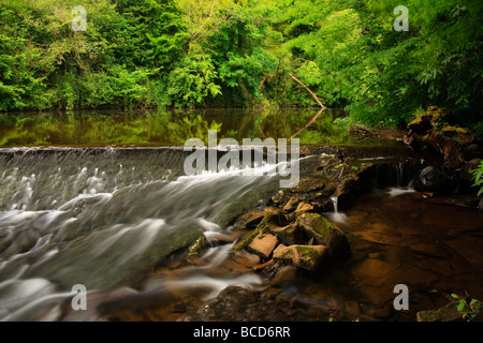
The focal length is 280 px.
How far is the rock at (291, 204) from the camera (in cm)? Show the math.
Edges: (297, 197), (285, 212)
Physical span: about 31.7 cm
Apparent span = sqrt((297 - 285)^2 + (212 - 197)^2) = 19 px
Depth = focal length * physical span / apparent span = 280 * 31.7 / 19 = 467.2 cm
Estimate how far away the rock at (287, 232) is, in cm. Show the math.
Edges: (272, 232), (300, 227)
Physical span: about 35.1 cm
Apparent span = sqrt((300 - 272)^2 + (232 - 227)^2) = 28 px
Depth = focal length * physical span / apparent span = 280 * 35.1 / 28 = 351.0 cm
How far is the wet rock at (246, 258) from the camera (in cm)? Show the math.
Edges: (233, 252), (260, 263)
Physical span: about 35.8 cm
Apparent span = sqrt((260 - 233)^2 + (263 - 252)^2) = 29 px
Depth = focal length * physical span / apparent span = 280 * 35.8 / 29 = 345.7 cm
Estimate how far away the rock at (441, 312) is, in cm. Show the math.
Edges: (416, 320), (457, 310)
Physical span: about 32.0 cm
Apparent span = sqrt((457 - 416)^2 + (320 - 310)^2) = 42 px
Depth = focal length * physical span / apparent span = 280 * 32.0 / 42 = 213.3 cm
